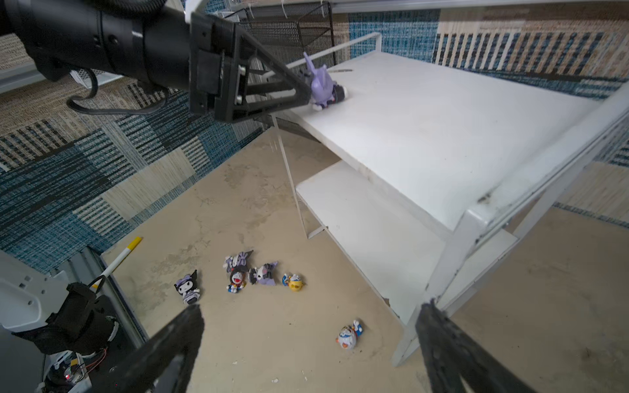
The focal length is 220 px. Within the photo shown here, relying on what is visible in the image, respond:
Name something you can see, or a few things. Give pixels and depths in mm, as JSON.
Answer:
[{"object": "white-faced blue-hatted figurine", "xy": [348, 335], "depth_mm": 370}]

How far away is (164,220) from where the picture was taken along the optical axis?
26.44 inches

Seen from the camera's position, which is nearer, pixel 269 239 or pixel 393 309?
pixel 393 309

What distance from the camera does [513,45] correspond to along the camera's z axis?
0.416m

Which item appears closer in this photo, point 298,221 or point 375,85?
point 375,85

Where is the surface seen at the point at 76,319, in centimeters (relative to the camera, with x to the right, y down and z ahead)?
(-39.9, 20.0, 37.7)

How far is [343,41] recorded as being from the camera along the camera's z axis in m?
0.607

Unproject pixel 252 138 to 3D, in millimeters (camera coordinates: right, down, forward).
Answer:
(-262, -231, 999)

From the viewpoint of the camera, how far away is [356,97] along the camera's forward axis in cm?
26.4

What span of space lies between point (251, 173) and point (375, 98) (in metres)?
0.578

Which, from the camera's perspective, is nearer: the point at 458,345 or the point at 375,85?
the point at 458,345

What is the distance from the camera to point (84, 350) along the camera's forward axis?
15.83 inches

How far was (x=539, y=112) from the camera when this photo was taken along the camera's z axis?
0.191 meters

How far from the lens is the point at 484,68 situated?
46.2cm

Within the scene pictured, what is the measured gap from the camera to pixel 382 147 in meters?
0.191

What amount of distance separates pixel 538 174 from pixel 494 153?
0.055 metres

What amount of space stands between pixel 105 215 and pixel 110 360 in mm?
408

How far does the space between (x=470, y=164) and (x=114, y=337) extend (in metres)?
0.665
